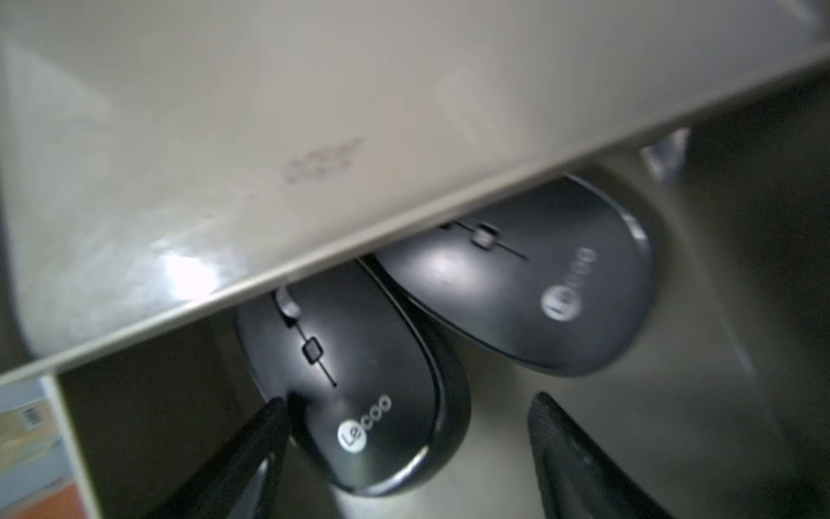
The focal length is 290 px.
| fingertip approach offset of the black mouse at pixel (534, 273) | 1.3 cm. |
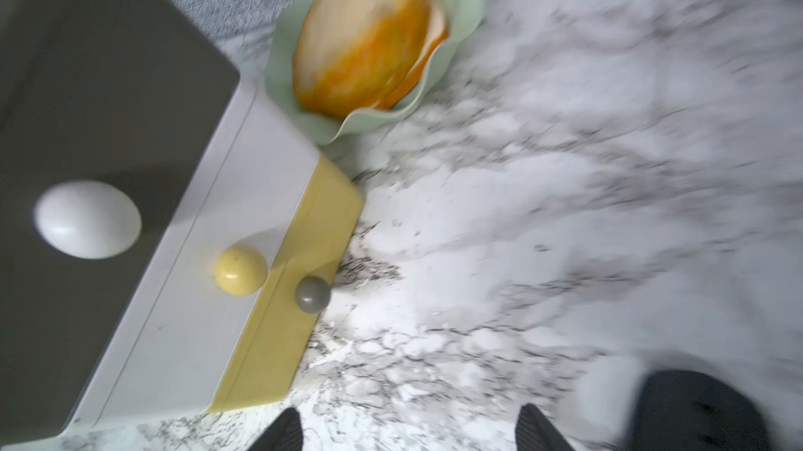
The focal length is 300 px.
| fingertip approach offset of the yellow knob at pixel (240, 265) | 8.4 cm. |
